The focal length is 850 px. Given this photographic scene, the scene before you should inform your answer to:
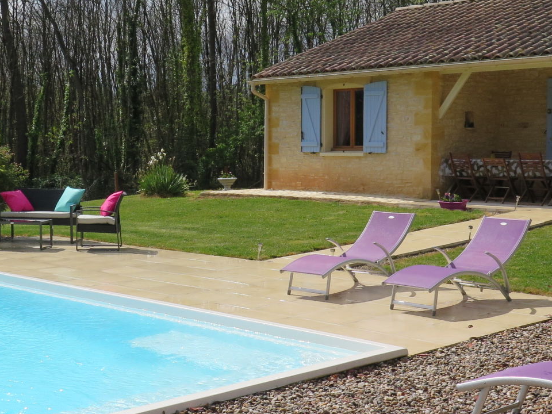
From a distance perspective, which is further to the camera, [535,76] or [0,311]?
[535,76]

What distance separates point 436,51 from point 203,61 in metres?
7.86

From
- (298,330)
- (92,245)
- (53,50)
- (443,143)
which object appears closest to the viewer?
(298,330)

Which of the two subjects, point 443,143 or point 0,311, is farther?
point 443,143

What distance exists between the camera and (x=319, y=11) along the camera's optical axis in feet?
72.2

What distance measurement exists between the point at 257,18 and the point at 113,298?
51.4ft

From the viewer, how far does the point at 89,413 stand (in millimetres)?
5072

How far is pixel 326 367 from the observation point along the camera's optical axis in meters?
5.27

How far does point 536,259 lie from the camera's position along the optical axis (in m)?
9.68

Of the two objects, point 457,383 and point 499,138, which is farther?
point 499,138

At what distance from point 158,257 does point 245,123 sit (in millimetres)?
10791

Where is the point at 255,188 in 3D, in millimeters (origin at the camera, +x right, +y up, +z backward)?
(-481, 404, -18947)

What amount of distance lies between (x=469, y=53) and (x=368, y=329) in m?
9.50

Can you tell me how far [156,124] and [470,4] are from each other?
26.3 feet

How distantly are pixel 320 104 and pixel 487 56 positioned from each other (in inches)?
147

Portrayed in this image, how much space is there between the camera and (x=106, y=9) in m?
20.5

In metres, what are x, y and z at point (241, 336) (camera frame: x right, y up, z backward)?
(-0.27, -1.01, -6.64)

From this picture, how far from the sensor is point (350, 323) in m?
6.75

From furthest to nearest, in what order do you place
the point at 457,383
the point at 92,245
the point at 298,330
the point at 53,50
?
the point at 53,50
the point at 92,245
the point at 298,330
the point at 457,383

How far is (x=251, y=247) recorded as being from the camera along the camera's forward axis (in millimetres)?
10852

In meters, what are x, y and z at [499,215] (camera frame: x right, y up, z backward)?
(3.35, -0.13, -13.28)

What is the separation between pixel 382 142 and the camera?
16.4 metres

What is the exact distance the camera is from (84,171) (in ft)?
68.1
